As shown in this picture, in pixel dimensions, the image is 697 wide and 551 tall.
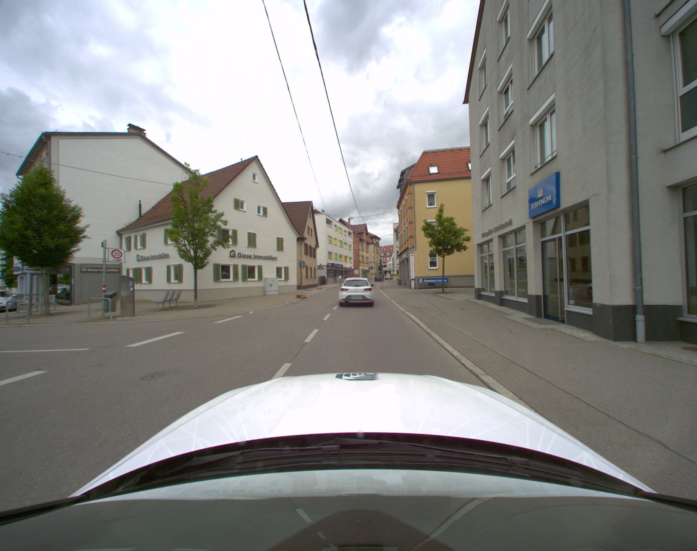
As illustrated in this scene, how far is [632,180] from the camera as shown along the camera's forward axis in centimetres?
513

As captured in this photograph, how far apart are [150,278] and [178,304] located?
217 inches

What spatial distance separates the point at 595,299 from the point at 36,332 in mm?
15755

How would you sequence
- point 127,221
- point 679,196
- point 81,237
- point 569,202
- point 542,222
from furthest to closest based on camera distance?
point 127,221 > point 81,237 > point 542,222 > point 569,202 > point 679,196

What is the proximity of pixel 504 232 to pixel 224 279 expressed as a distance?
1709cm

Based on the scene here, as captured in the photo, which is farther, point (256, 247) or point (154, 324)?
point (256, 247)

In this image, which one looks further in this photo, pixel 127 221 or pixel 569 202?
pixel 127 221

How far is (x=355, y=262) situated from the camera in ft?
238

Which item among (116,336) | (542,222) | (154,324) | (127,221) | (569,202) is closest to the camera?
(569,202)

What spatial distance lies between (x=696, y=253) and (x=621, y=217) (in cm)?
143

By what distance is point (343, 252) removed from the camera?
57.9m

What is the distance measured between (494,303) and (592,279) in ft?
20.8

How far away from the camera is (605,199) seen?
5.35m

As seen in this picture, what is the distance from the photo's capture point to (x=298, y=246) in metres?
30.0

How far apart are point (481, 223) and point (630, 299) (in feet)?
27.3

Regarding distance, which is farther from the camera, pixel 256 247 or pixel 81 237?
pixel 256 247

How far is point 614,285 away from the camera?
17.4ft

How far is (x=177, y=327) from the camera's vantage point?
8463 mm

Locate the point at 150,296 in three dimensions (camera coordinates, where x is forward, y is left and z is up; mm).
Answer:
(18601, 14429, -1561)

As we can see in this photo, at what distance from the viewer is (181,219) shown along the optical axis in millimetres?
13855

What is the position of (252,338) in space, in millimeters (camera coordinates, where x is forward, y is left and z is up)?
(6415, 2476, -1564)

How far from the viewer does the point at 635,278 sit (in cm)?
512

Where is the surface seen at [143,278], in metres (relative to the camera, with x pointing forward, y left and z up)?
(19.26, 15.48, -0.31)
